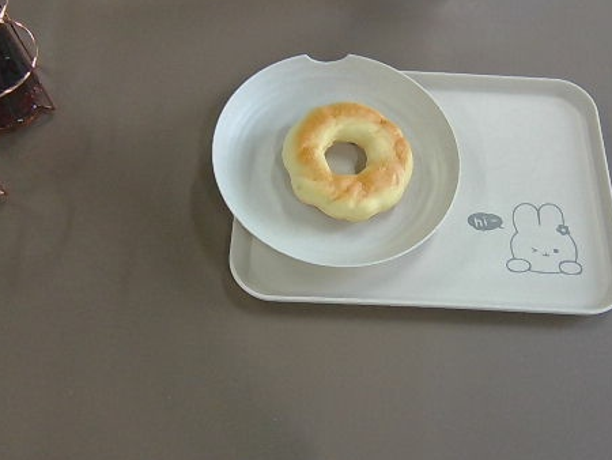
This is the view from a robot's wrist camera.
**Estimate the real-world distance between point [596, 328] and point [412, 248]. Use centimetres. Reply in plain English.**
As the crow flies, point [596, 328] to point [412, 248] is 15.3cm.

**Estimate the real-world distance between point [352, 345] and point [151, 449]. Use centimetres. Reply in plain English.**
As the crow flies, point [352, 345] to point [151, 449] is 15.9cm.

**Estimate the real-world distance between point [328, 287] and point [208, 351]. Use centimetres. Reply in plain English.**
As the crow flies, point [328, 287] to point [208, 351] is 10.1cm.

